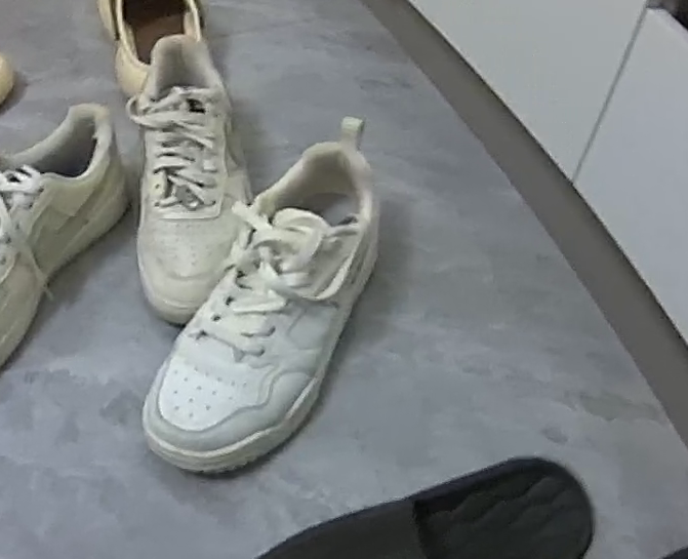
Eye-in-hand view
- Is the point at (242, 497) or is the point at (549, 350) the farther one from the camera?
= point at (549, 350)
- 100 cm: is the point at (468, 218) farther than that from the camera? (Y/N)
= N
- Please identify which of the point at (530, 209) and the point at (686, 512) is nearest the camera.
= point at (686, 512)
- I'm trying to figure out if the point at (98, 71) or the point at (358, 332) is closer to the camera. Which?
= point at (358, 332)
